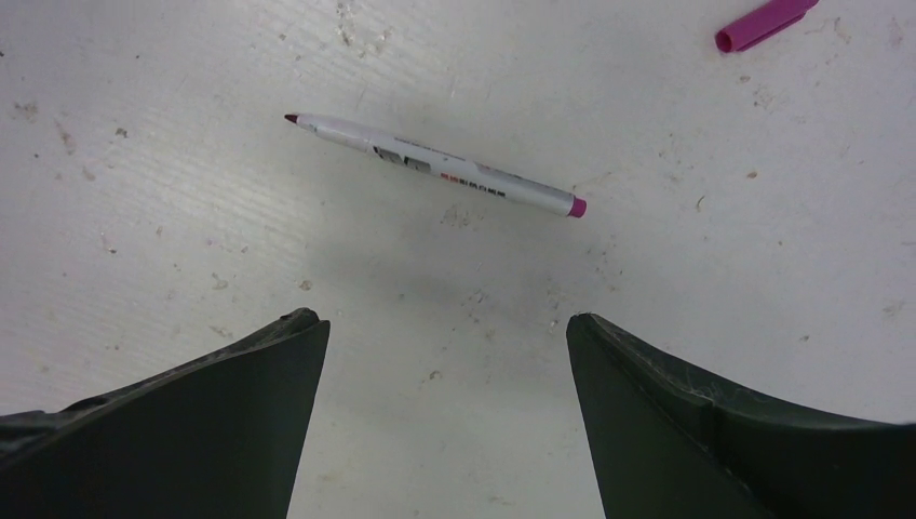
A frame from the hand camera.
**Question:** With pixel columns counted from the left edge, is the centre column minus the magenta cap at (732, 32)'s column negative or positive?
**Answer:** Negative.

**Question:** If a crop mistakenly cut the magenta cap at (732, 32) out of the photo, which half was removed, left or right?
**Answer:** Right.

